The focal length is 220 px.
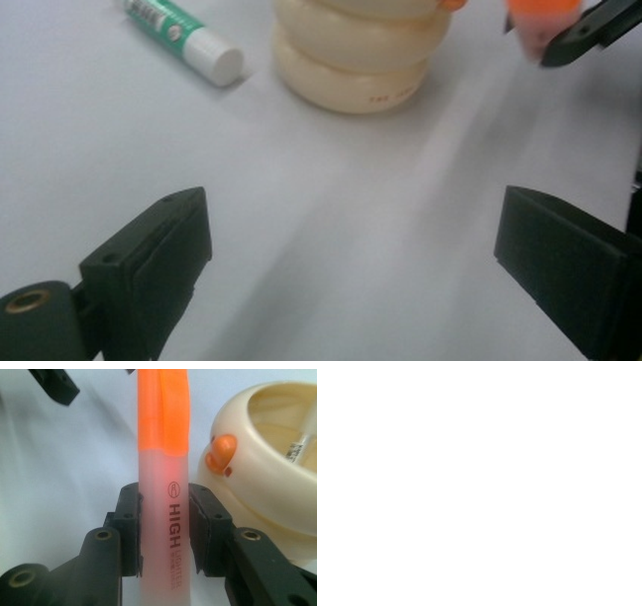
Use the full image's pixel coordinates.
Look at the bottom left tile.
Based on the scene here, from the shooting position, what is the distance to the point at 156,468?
0.278 feet

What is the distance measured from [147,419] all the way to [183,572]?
6.6 cm

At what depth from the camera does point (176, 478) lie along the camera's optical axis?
85mm

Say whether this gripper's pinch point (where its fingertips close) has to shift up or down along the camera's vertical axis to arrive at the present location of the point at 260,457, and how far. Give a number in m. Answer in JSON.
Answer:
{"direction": "up", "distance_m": 0.020}

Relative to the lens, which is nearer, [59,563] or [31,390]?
[59,563]

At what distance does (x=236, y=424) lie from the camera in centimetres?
11.1

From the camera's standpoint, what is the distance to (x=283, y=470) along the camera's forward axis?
0.094 metres

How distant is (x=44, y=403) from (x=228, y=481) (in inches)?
9.91

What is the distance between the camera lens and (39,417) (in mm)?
244

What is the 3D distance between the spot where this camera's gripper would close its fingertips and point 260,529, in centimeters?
5.7

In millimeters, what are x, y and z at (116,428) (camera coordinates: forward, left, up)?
(243, 48, 67)

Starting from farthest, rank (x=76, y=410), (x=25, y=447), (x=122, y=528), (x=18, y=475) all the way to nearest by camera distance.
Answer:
(x=76, y=410), (x=25, y=447), (x=18, y=475), (x=122, y=528)

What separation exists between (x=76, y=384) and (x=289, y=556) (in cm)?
30.8

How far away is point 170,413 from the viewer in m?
0.091

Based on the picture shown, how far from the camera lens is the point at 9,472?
193mm

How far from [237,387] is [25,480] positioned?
29.9 centimetres

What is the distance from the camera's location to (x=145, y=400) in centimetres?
9.3

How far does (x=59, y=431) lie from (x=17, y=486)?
0.079 metres

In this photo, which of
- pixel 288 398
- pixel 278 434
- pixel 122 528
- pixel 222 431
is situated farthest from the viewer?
pixel 278 434

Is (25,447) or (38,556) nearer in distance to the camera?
(38,556)

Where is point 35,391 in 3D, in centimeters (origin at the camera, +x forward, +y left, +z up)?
(27.2, 16.2, 12.7)

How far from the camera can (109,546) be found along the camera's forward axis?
6.0 centimetres

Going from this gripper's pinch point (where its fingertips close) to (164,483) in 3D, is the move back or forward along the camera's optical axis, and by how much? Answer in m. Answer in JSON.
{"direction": "back", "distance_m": 0.030}

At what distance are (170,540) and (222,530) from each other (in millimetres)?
21

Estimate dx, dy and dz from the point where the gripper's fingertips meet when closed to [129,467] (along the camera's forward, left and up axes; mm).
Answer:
(99, 30, 26)

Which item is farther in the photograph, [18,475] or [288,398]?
[18,475]

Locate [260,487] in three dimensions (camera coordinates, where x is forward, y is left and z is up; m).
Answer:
(0.100, -0.046, 0.000)
